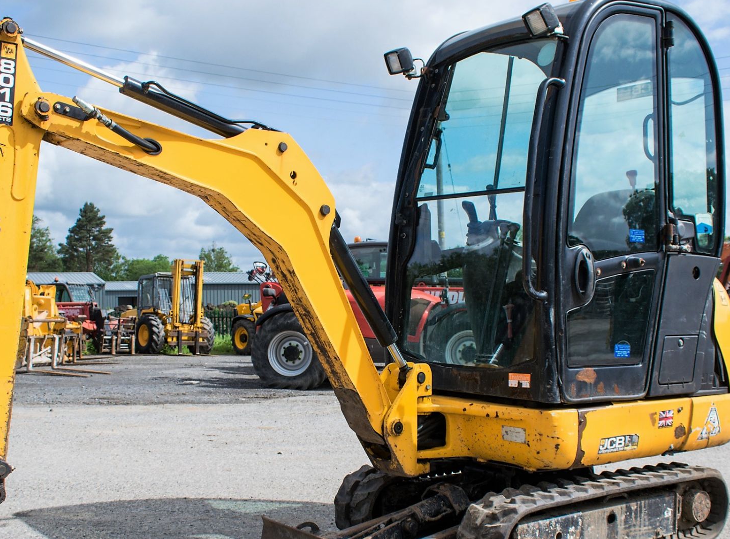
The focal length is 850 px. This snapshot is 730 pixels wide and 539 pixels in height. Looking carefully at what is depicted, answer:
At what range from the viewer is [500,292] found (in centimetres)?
454

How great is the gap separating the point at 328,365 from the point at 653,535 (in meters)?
2.15

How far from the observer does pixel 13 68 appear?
12.2 feet

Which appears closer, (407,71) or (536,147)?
(536,147)

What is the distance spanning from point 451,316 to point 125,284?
6856 cm

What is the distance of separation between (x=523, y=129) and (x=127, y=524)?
11.3ft

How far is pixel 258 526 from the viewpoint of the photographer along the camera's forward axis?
17.7ft

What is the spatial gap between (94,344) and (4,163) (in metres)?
23.4

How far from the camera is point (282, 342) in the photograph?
1359cm

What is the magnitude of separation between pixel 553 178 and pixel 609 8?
1.02 meters

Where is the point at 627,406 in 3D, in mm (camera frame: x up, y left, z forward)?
(-732, -1395, 4556)

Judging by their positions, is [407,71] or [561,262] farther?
[407,71]

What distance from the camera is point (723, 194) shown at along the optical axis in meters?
5.21

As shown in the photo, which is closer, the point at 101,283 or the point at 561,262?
the point at 561,262

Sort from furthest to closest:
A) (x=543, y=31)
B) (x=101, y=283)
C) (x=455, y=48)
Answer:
(x=101, y=283) > (x=455, y=48) > (x=543, y=31)

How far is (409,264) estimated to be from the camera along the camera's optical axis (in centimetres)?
510

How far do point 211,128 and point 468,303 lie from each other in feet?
5.50

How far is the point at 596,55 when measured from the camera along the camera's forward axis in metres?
4.53

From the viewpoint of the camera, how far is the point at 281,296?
1591 centimetres

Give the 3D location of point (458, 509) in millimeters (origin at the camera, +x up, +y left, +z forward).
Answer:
(-1296, -507, 4568)

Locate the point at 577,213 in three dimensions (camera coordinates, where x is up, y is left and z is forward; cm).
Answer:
(29, -109, 442)

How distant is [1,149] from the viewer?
3.67 metres

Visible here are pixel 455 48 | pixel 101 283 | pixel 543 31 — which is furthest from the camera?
pixel 101 283
